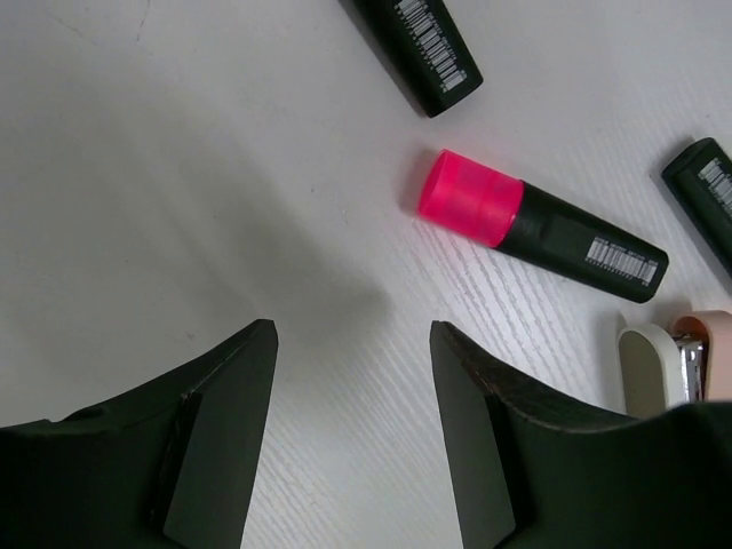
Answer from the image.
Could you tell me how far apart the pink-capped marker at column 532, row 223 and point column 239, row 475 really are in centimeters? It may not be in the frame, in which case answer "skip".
12.6 centimetres
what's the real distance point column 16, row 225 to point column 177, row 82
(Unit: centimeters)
7.4 centimetres
